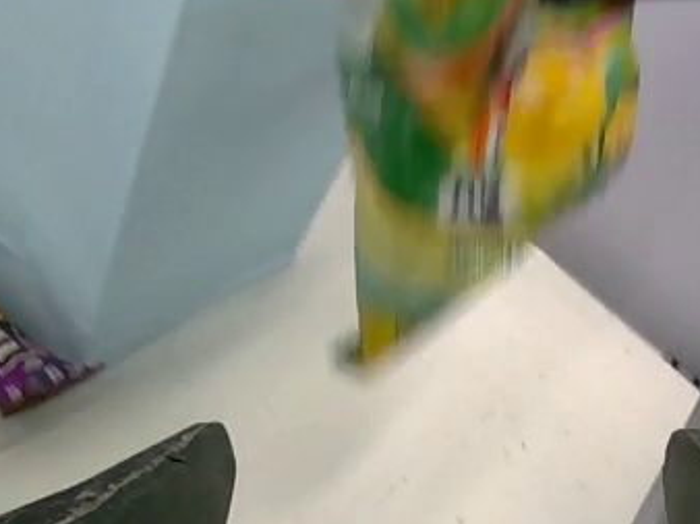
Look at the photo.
The distance separating the paper bag @ x=154, y=148 from the fingertips is 283 mm.
Measured left/right from the fingertips, the chip bag @ x=491, y=98 sits 9 mm right.
The remaining forward travel before the fingers are even with the chip bag @ x=491, y=98 is 81 mm.
